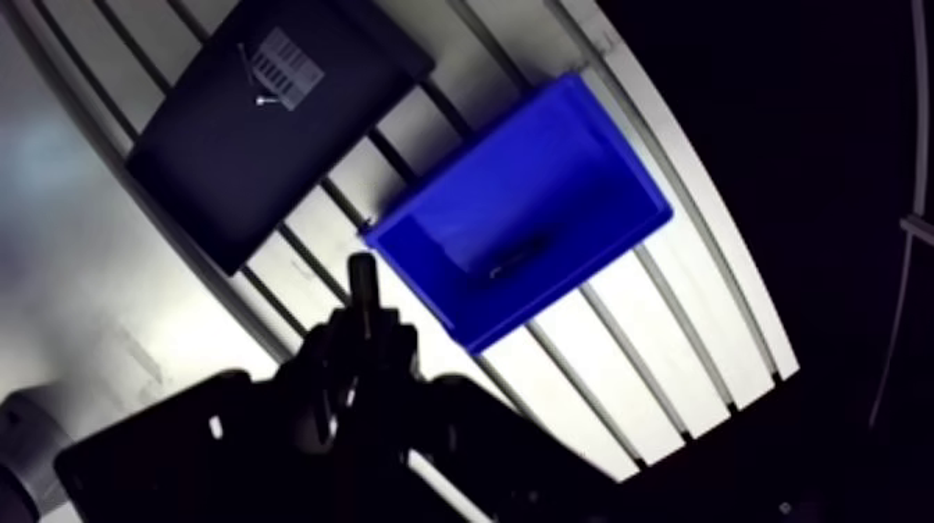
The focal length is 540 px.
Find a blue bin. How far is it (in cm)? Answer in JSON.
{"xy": [542, 202], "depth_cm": 36.6}
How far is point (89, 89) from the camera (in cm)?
34.0
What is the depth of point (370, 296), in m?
0.170
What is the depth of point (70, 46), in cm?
32.8
